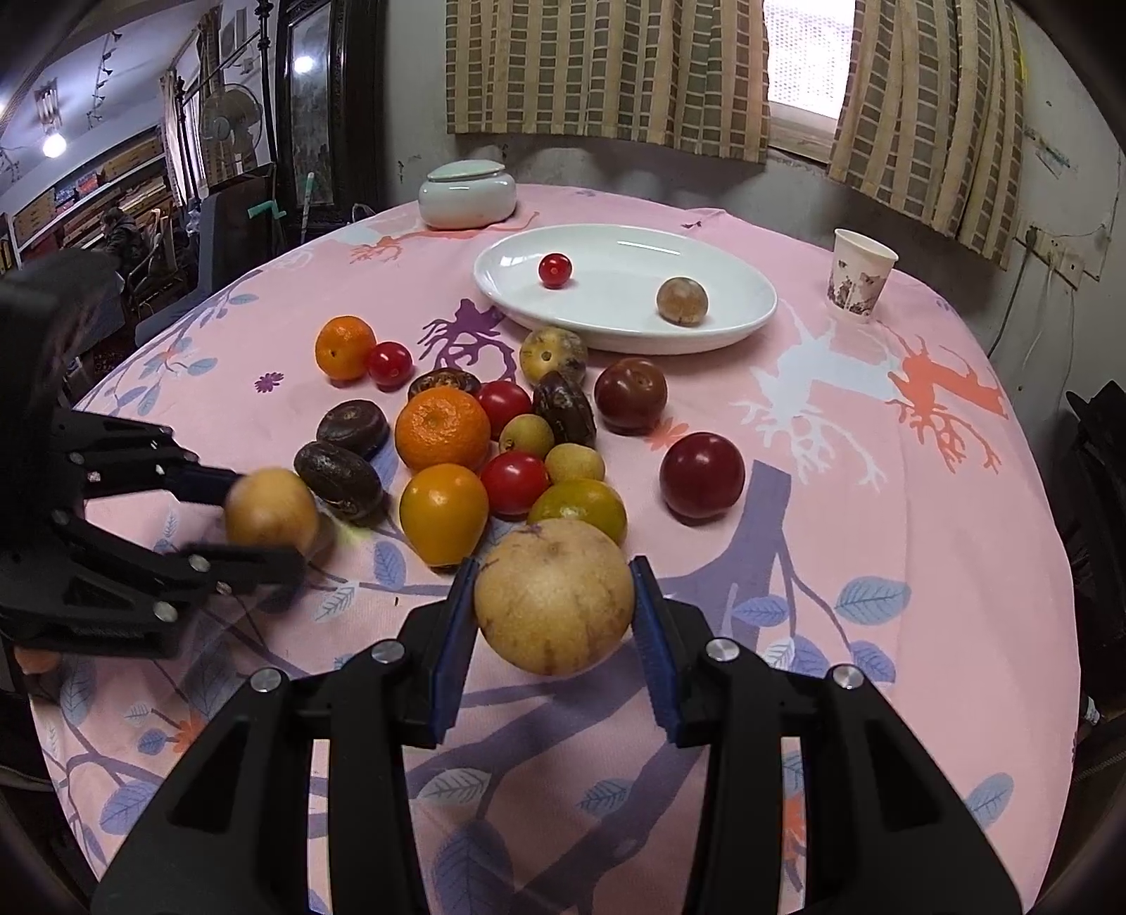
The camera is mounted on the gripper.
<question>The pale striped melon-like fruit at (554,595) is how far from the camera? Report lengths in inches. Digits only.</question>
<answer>3.7</answer>
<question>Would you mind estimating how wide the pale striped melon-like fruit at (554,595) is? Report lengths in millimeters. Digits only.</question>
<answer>39</answer>
